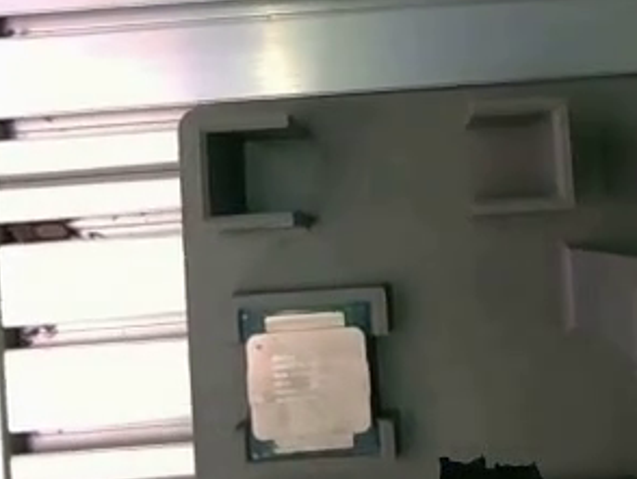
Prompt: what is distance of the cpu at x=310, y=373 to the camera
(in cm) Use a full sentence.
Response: The distance from the camera to the cpu at x=310, y=373 is 31.3 centimeters.

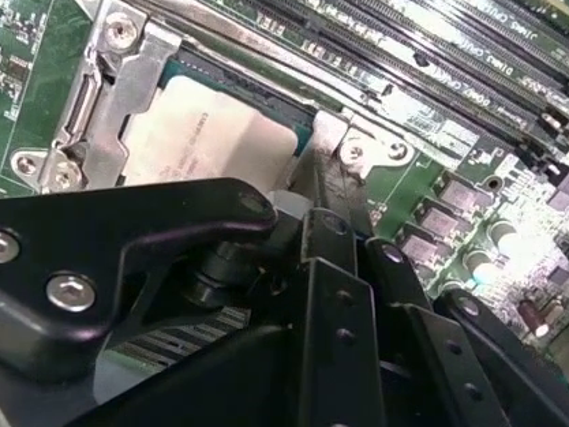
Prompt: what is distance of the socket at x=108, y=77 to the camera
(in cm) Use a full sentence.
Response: The distance from the camera to the socket at x=108, y=77 is 14.5 centimeters.

